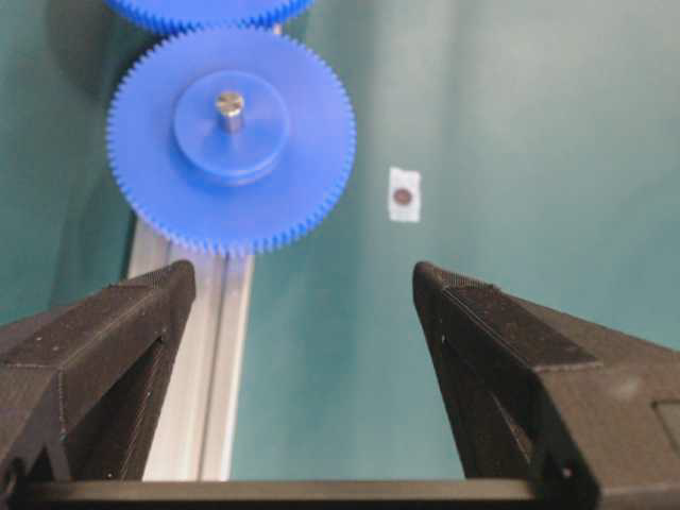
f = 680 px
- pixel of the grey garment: No grey garment visible
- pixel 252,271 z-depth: 36.9 cm
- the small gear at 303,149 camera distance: 33.7 cm
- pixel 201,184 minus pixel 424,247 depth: -5.6 cm
